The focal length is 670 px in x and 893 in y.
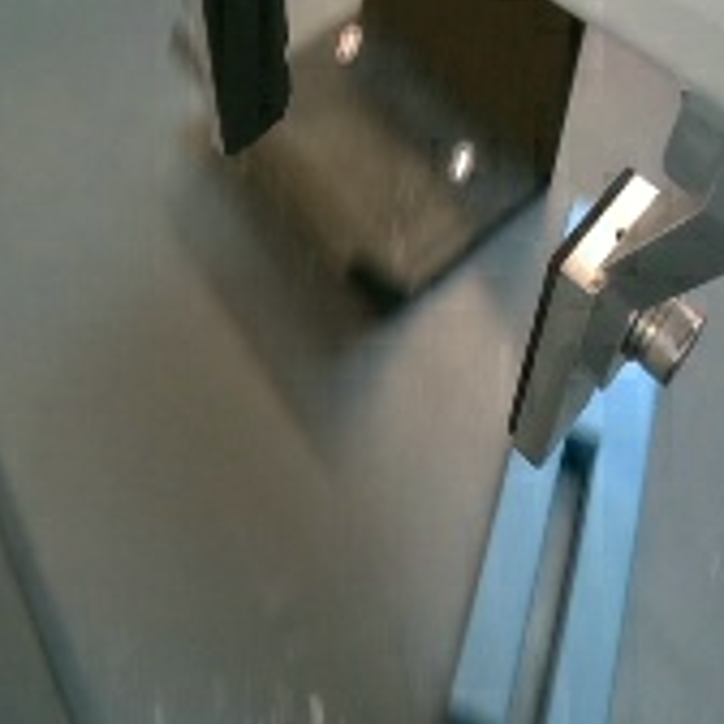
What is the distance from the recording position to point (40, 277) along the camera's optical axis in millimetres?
261

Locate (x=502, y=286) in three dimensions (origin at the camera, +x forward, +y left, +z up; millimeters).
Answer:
(258, -53, 21)

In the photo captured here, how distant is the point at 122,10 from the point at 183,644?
0.836 ft

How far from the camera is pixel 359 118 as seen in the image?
29.0 cm

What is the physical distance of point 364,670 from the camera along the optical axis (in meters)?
0.193

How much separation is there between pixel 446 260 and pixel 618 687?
0.125 metres

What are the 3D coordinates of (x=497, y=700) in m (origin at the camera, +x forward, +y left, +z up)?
(0.174, -0.035, -0.066)

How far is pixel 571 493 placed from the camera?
0.218 metres

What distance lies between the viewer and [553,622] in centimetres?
19.9

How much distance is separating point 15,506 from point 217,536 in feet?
0.225

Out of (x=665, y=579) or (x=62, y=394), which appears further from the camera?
(x=62, y=394)

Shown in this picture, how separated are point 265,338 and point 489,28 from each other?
0.126 m

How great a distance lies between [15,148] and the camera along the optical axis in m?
0.296

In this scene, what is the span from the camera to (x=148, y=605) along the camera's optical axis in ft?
0.661

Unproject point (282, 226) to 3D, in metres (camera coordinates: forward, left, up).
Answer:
(0.273, 0.032, 0.041)

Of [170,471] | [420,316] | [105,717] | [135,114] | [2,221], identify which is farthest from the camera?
[135,114]

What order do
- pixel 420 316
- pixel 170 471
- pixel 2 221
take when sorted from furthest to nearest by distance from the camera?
pixel 2 221 > pixel 420 316 > pixel 170 471

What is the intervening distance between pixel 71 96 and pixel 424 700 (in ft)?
0.842

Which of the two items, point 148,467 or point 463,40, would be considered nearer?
point 148,467

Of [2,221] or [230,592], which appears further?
[2,221]

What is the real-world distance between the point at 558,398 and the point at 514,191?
0.157 metres

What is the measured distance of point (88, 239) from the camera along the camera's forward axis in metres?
0.270

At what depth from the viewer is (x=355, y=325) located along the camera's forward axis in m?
0.249
